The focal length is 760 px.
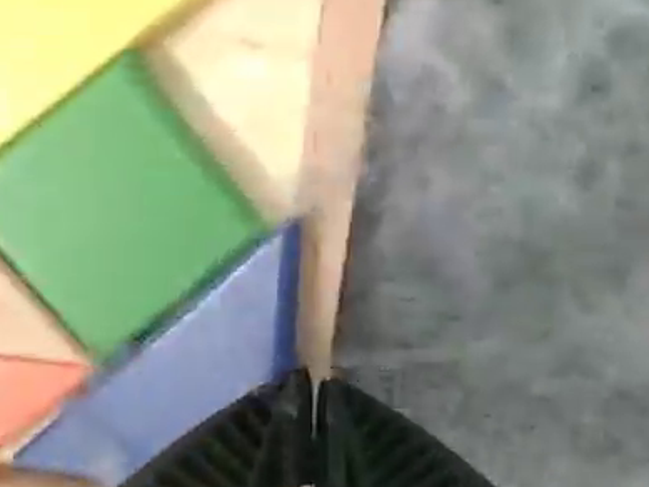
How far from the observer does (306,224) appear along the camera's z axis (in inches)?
5.02

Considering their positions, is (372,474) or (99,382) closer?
(372,474)

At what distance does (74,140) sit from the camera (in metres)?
0.120

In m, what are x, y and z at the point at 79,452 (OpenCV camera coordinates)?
(-0.043, 0.037, 0.134)

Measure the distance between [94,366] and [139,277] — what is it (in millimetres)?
18

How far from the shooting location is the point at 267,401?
116mm

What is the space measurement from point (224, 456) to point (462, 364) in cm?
5.4

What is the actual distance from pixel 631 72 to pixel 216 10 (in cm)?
6.9

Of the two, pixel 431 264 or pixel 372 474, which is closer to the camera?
pixel 372 474

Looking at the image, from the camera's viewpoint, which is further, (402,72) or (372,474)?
(402,72)

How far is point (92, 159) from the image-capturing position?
121mm

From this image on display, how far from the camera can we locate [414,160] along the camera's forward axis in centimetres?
13.1

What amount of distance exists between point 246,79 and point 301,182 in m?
0.019

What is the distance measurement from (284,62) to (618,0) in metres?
0.056

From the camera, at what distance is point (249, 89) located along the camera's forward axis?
0.125 m

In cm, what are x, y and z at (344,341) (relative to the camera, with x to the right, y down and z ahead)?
(0.4, 1.8, 13.9)

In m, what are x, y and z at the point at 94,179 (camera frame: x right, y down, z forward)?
(-0.036, -0.010, 0.122)

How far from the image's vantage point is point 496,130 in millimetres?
130

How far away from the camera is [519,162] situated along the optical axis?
131 mm

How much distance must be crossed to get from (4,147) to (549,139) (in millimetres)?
89

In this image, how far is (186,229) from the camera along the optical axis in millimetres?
123
